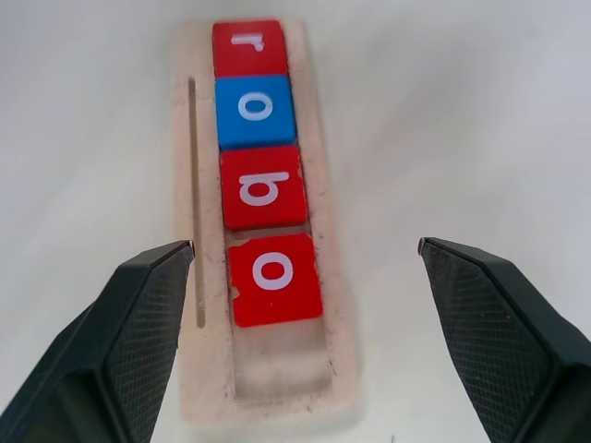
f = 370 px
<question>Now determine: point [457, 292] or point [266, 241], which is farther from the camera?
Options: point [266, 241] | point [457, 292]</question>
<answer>point [266, 241]</answer>
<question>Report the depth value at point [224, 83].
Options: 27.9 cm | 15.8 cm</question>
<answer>15.8 cm</answer>
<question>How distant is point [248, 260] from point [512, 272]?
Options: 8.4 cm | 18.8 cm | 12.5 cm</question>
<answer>8.4 cm</answer>
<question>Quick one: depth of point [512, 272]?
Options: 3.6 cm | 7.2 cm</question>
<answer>7.2 cm</answer>
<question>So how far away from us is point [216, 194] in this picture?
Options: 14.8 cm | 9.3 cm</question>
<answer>14.8 cm</answer>
